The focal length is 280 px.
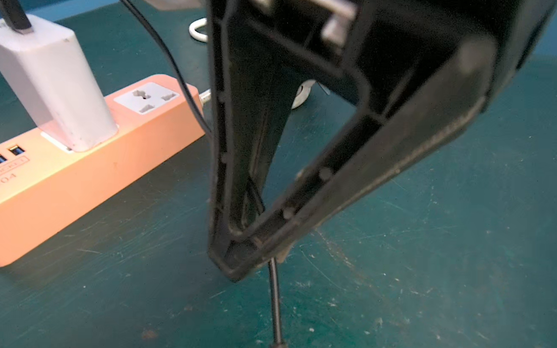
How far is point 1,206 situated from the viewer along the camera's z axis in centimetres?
13.7

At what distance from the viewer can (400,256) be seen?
15.2cm

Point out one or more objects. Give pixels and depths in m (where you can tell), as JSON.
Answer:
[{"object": "white charger block", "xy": [50, 86], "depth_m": 0.150}, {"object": "orange power strip", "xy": [34, 191], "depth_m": 0.147}, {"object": "thin black cable", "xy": [275, 297]}]

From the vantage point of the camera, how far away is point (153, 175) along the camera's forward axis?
7.71 inches

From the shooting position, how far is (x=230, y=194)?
0.292ft

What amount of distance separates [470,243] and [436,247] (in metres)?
0.022

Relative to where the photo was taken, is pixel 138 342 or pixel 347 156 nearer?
pixel 347 156

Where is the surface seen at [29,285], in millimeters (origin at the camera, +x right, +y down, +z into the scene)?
(-122, 52, 138)

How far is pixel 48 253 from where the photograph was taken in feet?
0.497

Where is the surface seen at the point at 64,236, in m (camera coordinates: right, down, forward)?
(-0.119, 0.033, 0.160)

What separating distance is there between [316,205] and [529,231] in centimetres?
17.7

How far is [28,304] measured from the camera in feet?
0.429

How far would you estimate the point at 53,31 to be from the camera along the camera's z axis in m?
0.153

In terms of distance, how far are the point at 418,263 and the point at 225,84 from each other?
0.134m

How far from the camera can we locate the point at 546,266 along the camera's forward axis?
14.6cm

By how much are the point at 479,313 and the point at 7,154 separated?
25.8 cm

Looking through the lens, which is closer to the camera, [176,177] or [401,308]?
[401,308]

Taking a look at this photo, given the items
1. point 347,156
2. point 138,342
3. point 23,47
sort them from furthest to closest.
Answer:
point 23,47 → point 138,342 → point 347,156
